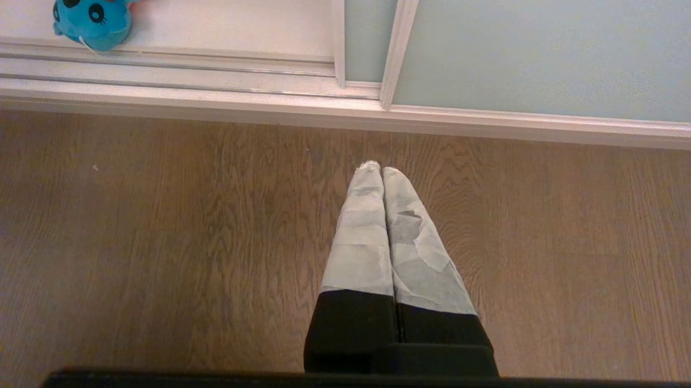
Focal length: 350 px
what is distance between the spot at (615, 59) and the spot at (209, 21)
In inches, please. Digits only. 26.5
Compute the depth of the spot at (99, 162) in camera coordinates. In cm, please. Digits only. 67.4
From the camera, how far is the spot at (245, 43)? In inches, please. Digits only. 25.4
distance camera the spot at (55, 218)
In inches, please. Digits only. 25.5
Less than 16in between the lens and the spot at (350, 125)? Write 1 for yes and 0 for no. 0
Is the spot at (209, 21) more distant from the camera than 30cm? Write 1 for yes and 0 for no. 1
